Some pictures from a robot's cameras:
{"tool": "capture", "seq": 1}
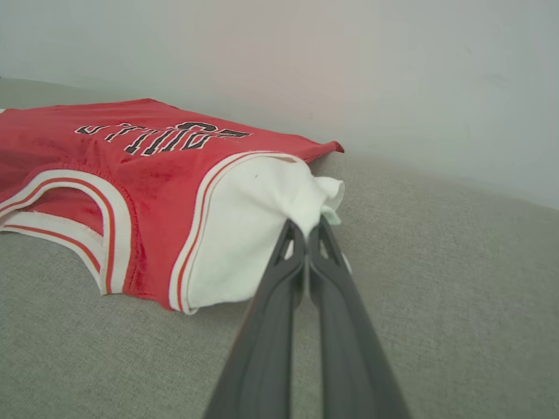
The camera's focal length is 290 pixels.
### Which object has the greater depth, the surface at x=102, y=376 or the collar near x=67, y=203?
I'd go with the collar near x=67, y=203.

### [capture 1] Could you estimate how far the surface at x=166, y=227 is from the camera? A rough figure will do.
About 206 mm.

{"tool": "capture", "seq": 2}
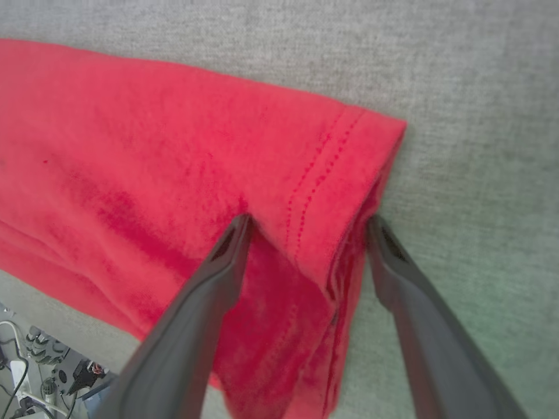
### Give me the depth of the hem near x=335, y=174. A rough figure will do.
The depth is 88 mm.

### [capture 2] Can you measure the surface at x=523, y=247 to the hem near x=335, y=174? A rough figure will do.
Approximately 60 mm.

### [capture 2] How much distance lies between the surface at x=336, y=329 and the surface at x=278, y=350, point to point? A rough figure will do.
Best guess: 27 mm.

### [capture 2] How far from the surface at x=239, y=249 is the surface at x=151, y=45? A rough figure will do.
roughly 97 mm

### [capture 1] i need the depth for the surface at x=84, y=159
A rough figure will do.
That's 268 mm.

